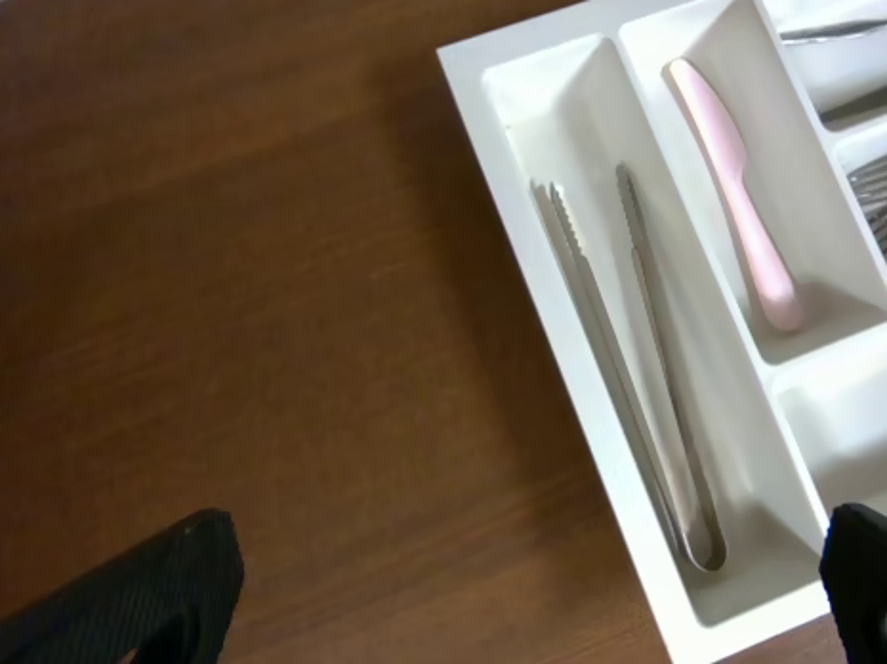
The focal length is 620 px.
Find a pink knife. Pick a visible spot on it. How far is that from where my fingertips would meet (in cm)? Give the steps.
Where the fingertips would meet: at (529, 541), depth ≈ 9.5 cm
Pink knife: at (710, 119), depth ≈ 37.1 cm
Ahead = object depth − fingertip depth = 37.1 − 9.5 = 27.6 cm
Right of the fingertips ≈ 10.6 cm
Down from the fingertips ≈ -15.5 cm
Distance = √(ahead² + right² + down²) = √(27.6² + 10.6² + (-15.5)²) = 33.4 cm
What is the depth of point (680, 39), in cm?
35.8
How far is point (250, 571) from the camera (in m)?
0.333
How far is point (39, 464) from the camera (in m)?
0.337
